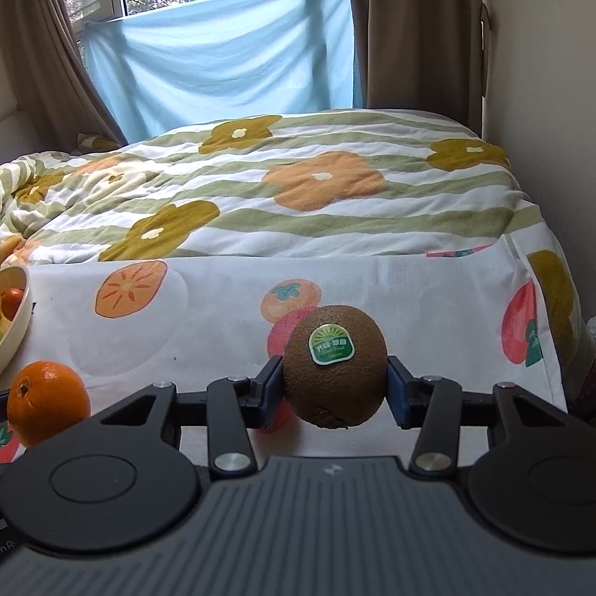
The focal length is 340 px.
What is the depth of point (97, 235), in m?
0.737
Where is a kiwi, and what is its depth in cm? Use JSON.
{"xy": [335, 367], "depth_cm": 12.0}
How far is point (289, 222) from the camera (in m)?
0.666
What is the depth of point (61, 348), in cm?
24.4
